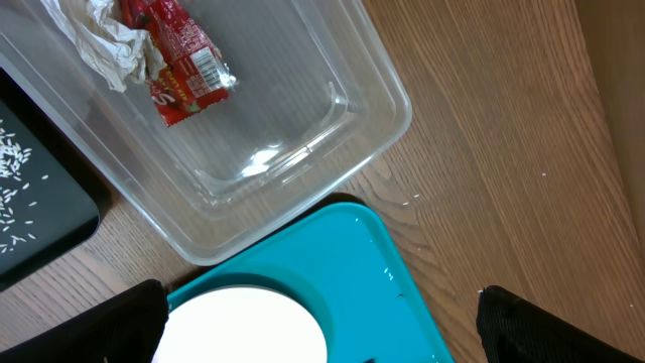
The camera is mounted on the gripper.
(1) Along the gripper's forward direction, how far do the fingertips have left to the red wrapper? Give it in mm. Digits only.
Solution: 198
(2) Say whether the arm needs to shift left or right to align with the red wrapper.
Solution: left
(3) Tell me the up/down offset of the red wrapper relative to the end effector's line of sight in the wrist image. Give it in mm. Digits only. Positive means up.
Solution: +28
